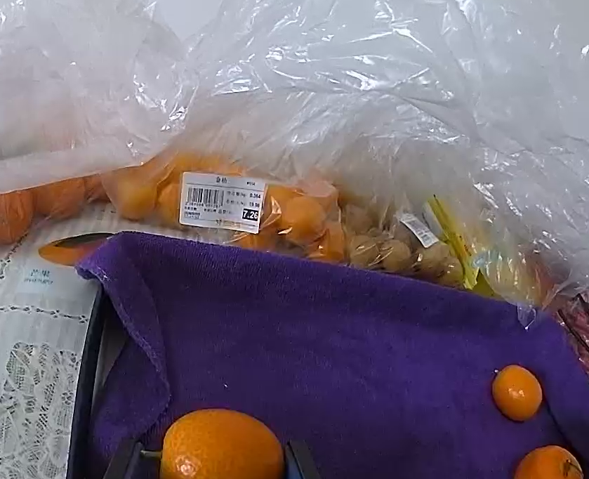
Guess how far point (408, 317) is from the lens. In centimeters, please.
Answer:
27.5
How far does point (165, 46) lie from the point of view of this shot? In centimeters, please.
Answer:
16.5
please estimate depth for point (462, 57)
In centimeters, please.
Answer:
13.7
Identify whichever of point (64, 12) and point (312, 425) lies farther from the camera.
Answer:
point (312, 425)
How far back from the lens is point (235, 168)? In centimeters, please.
Answer:
27.9
